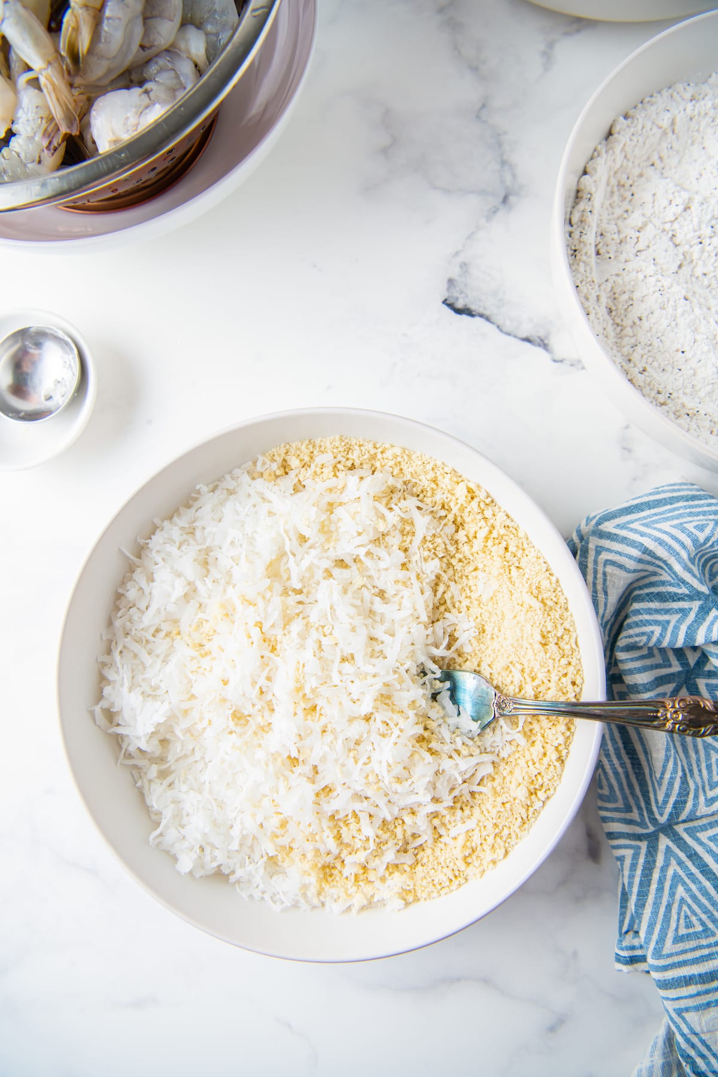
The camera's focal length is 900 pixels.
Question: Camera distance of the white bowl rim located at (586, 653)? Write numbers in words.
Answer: Thirty-seven centimetres

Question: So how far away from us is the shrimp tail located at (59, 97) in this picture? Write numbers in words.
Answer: Thirty-two centimetres

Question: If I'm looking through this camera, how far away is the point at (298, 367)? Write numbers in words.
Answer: Forty-three centimetres

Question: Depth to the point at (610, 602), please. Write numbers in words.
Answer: Forty centimetres

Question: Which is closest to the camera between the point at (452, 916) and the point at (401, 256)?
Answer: The point at (452, 916)

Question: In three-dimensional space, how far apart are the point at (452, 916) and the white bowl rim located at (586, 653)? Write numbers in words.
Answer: Twelve centimetres

